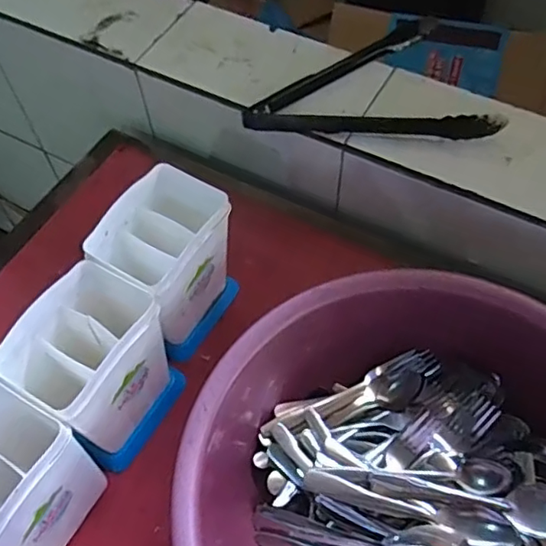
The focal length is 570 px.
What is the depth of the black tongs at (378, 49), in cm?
70.7
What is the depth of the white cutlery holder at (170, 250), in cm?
59.8
